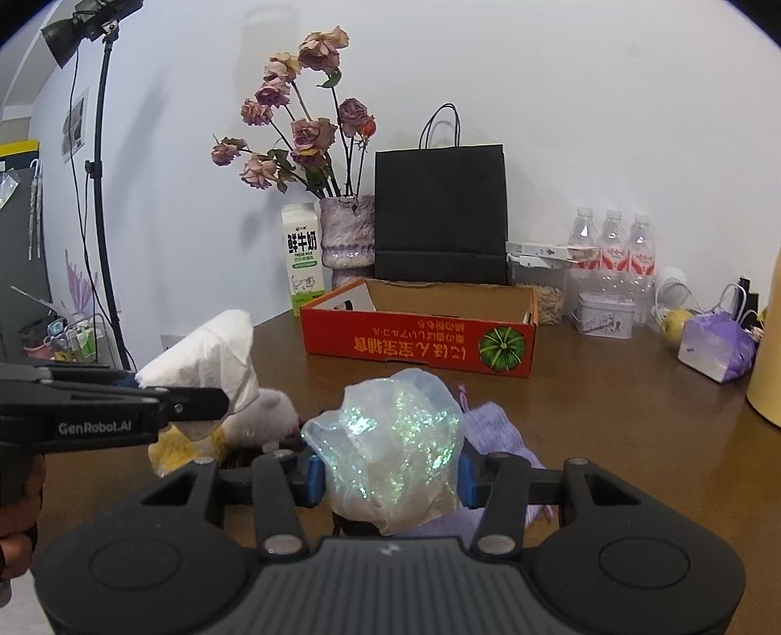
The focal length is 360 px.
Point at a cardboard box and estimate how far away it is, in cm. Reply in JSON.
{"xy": [438, 325], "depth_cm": 44.0}
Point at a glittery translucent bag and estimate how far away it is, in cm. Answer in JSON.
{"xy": [391, 446], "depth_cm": 11.0}
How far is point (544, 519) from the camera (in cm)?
22.0
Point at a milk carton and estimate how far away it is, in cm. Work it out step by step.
Position in the image: (299, 219)
Opposite edges: (286, 260), (321, 257)
Size in the image = √((321 - 286)² + (260 - 257)²) = 35 px
True size ≈ 7.1 cm
Depth = focal length · true size / size in the image = 360 · 7.1 / 35 = 73.0 cm
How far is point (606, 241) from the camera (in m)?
0.592
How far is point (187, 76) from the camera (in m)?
0.785
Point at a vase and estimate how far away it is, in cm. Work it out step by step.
Position in the image: (348, 230)
Opposite edges: (321, 242), (374, 241)
Size in the image = √((374 - 321)² + (242 - 241)²) = 53 px
True size ≈ 10.7 cm
Depth = focal length · true size / size in the image = 360 · 10.7 / 53 = 72.7 cm
